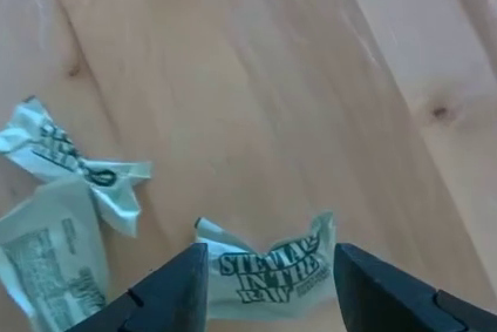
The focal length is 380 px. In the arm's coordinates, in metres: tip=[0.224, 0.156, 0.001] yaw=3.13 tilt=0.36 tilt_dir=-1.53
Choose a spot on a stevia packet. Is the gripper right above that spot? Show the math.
Stevia packet: at (267, 269)
Spot straight below the gripper: (280, 259)
Gap right in the image ≈ -0.003 m
Gap up in the image ≈ -0.003 m
Image right, in the arm's axes = (cos(yaw), sin(yaw)) = (cos(3.13), sin(3.13)) = (-1.000, 0.012)
Image up, in the arm's axes = (-sin(yaw), cos(yaw)) = (-0.012, -1.000)
Move = gap right · image right + gap up · image up = -0.003 · (-1.000, 0.012) + (-0.003) · (-0.012, -1.000) = (0.003, 0.003) m
Target = tip + move = (0.224, 0.156) + (0.003, 0.003) = (0.227, 0.159) m
Length of the move = √(0.003² + 0.003²) = 0.004 m
Lined up (within 0.02 m)? 0.004 < 0.02, so yes
